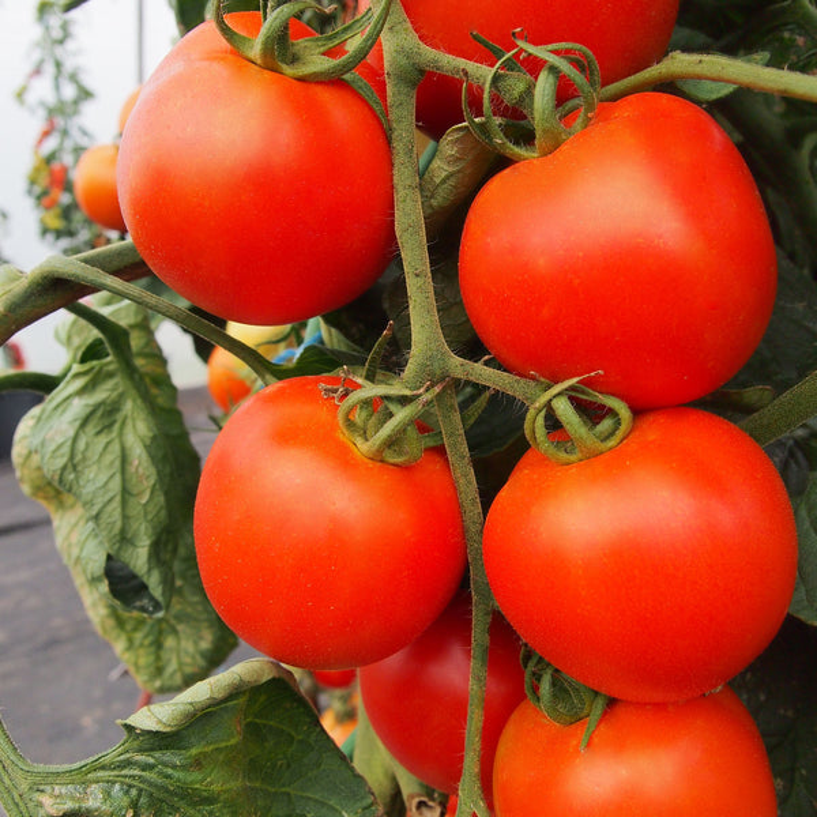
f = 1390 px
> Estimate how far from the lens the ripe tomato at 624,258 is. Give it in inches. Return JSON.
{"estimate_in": 11.9}
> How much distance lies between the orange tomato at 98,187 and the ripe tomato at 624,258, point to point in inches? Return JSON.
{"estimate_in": 23.3}
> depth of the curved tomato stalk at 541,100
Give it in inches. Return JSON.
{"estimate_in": 12.2}
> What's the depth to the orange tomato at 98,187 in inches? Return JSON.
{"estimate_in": 33.0}
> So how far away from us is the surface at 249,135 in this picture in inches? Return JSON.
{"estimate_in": 12.7}
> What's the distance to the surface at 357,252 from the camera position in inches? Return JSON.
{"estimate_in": 13.5}
